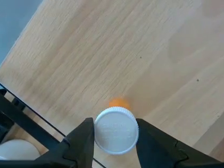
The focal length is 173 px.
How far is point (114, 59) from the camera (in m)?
0.160
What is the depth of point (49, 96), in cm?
16.8
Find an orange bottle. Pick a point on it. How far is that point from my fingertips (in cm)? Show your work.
Where the fingertips would meet: pixel (117, 127), depth ≈ 11.0 cm
Orange bottle: pixel (116, 127), depth ≈ 9.3 cm
Forward = object depth − fingertip depth = 9.3 − 11.0 = -1.7 cm
Right of the fingertips ≈ -0.2 cm
Down from the fingertips ≈ -0.3 cm
Distance = √(forward² + right² + down²) = √((-1.7)² + (-0.2)² + (-0.3)²) = 1.7 cm
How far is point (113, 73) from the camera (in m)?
0.161
